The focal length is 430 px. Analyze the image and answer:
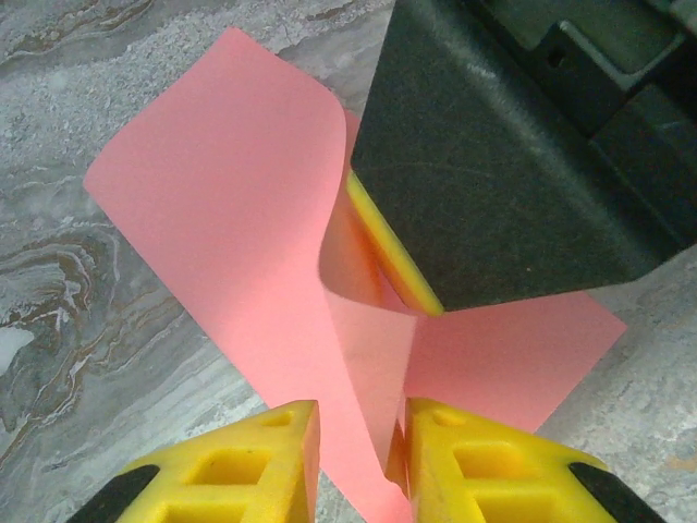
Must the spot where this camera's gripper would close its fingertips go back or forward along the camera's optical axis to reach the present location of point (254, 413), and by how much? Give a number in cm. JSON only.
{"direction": "forward", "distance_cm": 5.7}

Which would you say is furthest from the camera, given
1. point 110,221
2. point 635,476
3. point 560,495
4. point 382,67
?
point 110,221

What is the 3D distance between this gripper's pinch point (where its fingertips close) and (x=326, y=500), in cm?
6.3

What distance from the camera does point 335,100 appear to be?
0.172 metres

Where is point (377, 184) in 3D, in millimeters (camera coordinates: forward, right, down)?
(83, 5, -15)

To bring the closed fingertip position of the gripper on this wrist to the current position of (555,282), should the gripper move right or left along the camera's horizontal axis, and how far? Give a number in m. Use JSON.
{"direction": "right", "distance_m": 0.028}

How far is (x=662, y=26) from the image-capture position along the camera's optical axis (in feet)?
0.174

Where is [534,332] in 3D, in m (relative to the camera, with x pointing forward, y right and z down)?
(0.136, 0.058, 0.023)

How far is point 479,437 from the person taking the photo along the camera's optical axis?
71mm

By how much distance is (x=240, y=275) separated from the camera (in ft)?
0.534

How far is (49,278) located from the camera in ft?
0.593

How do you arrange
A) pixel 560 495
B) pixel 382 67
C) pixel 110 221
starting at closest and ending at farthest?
pixel 560 495, pixel 382 67, pixel 110 221

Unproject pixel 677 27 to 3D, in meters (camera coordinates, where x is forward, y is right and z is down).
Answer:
(0.051, 0.039, -0.028)

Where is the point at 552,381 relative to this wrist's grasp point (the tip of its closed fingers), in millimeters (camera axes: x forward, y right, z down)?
(39, 61, 2)

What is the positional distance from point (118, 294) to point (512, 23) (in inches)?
6.61

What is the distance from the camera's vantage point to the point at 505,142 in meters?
0.062

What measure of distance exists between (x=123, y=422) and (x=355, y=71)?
0.536ft

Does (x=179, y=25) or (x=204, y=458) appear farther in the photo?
(x=179, y=25)

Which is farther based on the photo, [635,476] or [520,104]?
[635,476]

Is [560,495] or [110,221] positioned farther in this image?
[110,221]

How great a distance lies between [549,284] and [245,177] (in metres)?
0.137

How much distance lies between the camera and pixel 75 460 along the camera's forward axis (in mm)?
159

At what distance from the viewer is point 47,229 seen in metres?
0.187

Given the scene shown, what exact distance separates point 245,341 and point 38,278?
102 millimetres

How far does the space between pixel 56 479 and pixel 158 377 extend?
2.14 inches

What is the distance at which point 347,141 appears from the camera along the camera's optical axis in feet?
0.546

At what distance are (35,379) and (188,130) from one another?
12.0 centimetres
